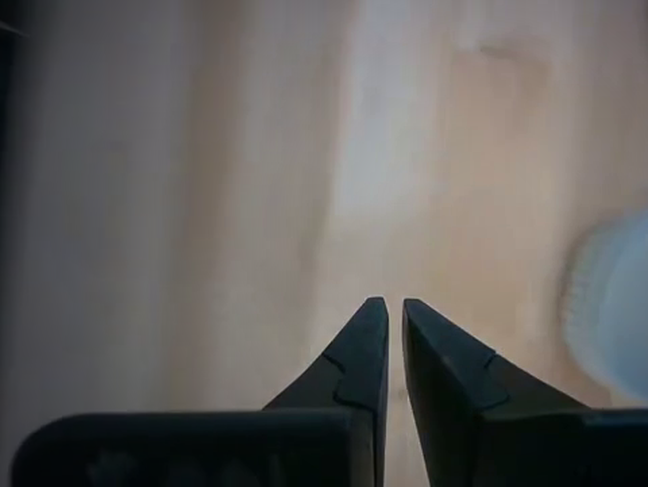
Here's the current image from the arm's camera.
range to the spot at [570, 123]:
18 centimetres
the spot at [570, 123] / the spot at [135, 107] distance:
20 centimetres
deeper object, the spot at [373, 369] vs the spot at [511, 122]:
the spot at [511, 122]
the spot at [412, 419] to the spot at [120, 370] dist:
13 centimetres
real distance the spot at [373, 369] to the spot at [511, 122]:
16 centimetres
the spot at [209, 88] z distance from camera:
20 centimetres
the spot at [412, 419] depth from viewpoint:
19 centimetres
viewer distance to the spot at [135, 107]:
21 centimetres
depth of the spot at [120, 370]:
21 centimetres
